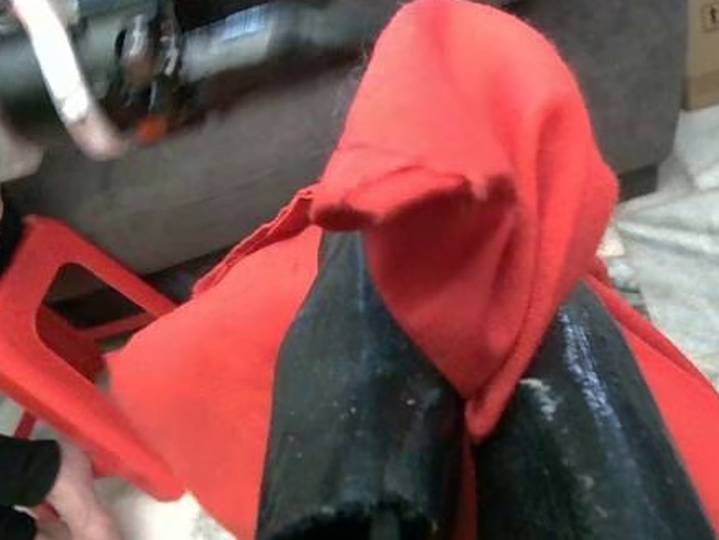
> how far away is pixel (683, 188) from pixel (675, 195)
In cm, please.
Roughly 1.9 cm.
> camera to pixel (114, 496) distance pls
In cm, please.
Roughly 123.6 cm.
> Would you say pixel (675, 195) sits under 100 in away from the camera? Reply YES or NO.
YES.
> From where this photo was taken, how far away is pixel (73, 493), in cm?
Roughly 115.2 cm.
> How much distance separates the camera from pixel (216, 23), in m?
Roughly 0.257 m.
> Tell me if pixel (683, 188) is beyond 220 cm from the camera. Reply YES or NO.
NO.
